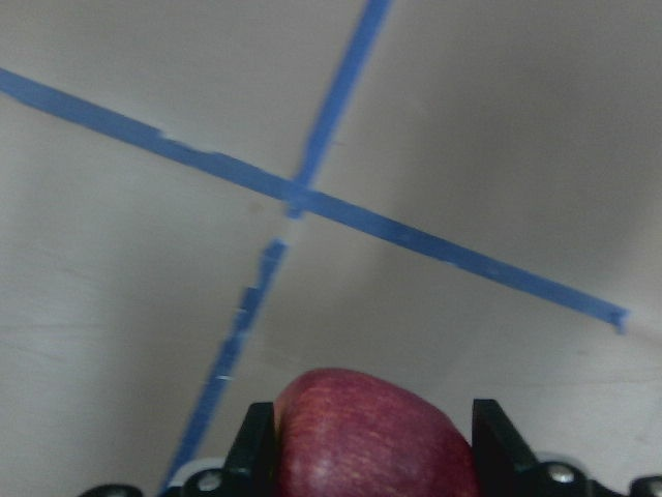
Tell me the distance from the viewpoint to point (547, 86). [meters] 0.222 m, roughly.
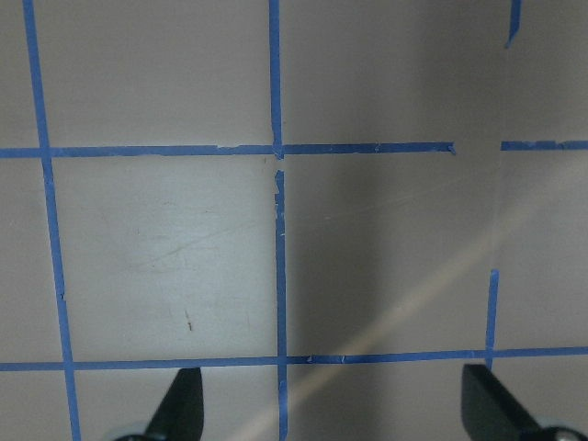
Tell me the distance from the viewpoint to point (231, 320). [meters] 0.476 m, roughly.
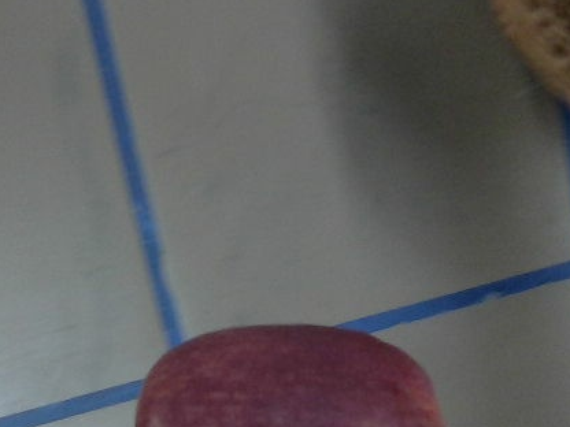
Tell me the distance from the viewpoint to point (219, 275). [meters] 0.339 m, roughly.
